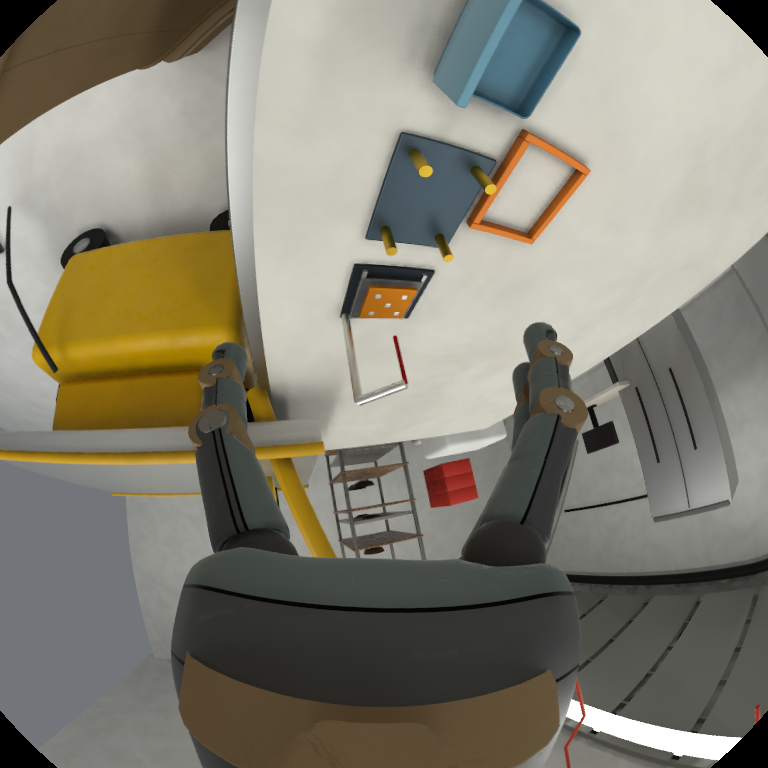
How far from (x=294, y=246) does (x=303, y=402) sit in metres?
0.673

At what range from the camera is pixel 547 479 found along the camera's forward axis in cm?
5.5

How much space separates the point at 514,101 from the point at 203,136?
111.4 cm

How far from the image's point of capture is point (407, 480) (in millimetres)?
2708

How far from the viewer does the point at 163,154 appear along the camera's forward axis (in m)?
0.704

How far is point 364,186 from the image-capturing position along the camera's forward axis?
33.8 centimetres

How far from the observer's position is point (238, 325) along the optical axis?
84.0cm

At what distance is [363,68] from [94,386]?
1.162 m

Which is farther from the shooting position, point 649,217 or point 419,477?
point 419,477

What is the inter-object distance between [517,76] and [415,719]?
17.47 inches

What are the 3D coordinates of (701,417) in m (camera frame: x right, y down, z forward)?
(2.839, 0.300, 1.635)

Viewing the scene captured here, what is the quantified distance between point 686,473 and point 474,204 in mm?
3218

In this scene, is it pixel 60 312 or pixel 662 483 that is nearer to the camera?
pixel 60 312

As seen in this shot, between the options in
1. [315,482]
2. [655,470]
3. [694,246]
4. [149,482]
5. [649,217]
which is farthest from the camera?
[315,482]

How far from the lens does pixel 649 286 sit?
25.51 inches

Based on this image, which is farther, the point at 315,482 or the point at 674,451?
the point at 315,482

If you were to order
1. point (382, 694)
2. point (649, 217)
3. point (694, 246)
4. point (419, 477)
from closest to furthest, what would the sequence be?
point (382, 694)
point (649, 217)
point (694, 246)
point (419, 477)

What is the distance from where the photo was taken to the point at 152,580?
354.4 centimetres

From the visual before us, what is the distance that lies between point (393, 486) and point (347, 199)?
574.3 centimetres

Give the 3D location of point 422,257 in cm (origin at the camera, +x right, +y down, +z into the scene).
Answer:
(6.6, -21.6, 48.6)

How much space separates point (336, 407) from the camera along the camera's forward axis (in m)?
1.120

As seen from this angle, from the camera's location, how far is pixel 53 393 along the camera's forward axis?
1831mm

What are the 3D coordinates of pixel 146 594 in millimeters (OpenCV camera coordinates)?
(-4341, 3847, 3370)
